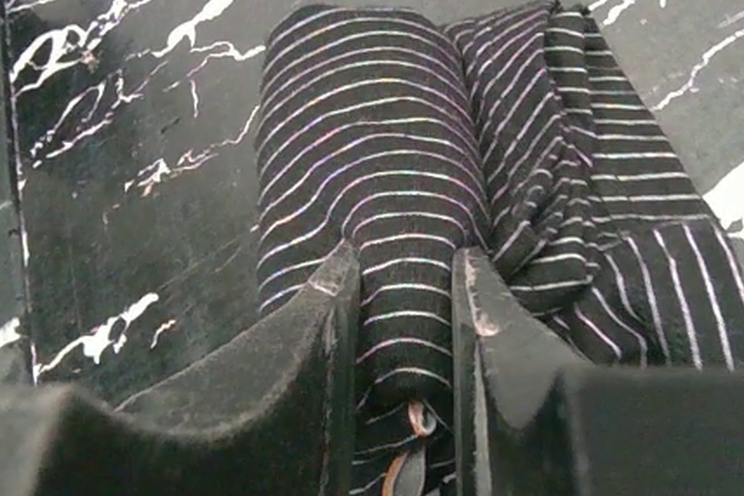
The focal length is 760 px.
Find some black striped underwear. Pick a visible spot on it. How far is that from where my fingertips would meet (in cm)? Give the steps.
Where the fingertips would meet: pixel (408, 262), depth ~ 14.9 cm
Black striped underwear: pixel (465, 134), depth ~ 16.3 cm
Forward = object depth - fingertip depth = 16.3 - 14.9 = 1.4 cm
Right of the fingertips ~ 1.1 cm
Down from the fingertips ~ -2.6 cm
Straight-line distance = sqrt(forward**2 + right**2 + down**2) = sqrt(1.4**2 + 1.1**2 + (-2.6)**2) = 3.2 cm
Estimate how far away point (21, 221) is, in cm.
25.3
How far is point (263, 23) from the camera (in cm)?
24.8
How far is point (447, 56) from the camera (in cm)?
17.4
